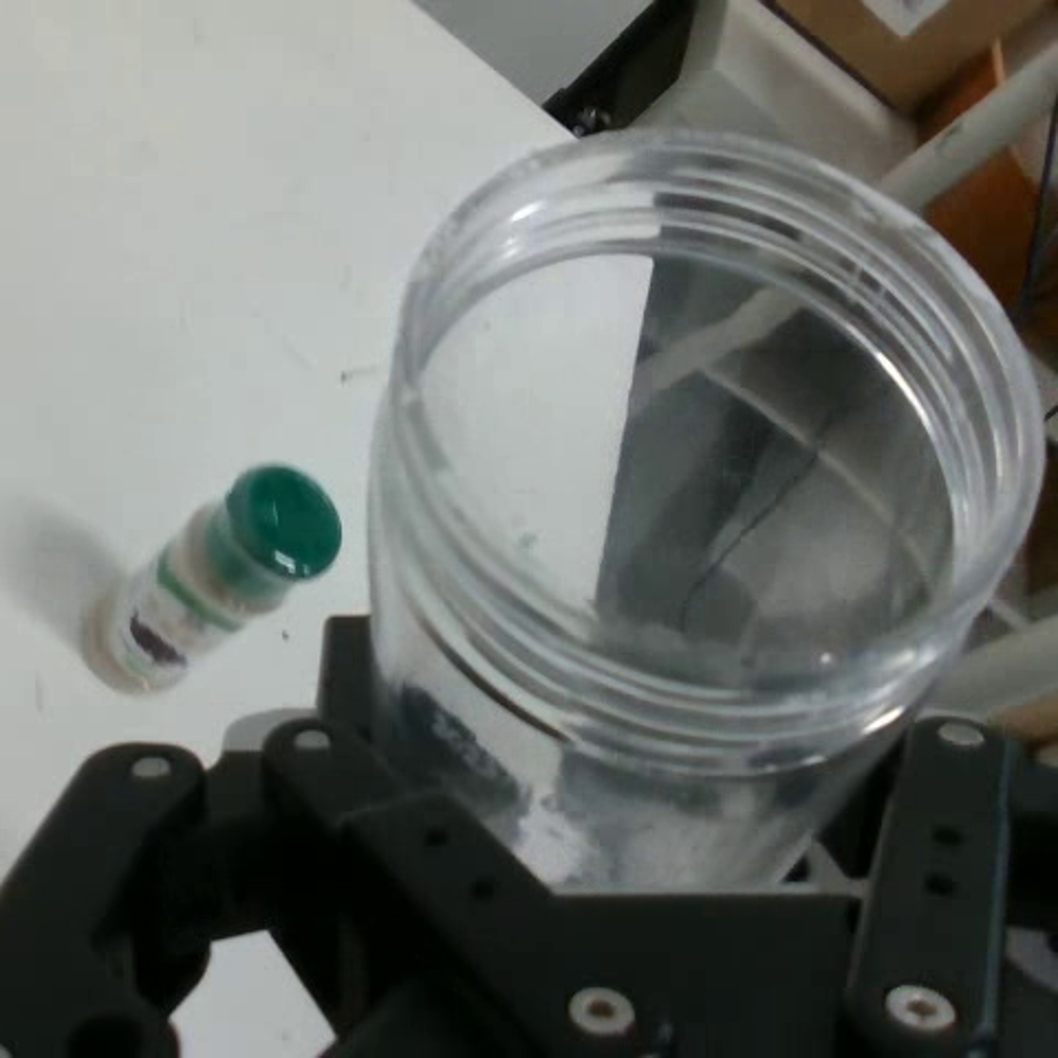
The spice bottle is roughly 1.3 inches across.
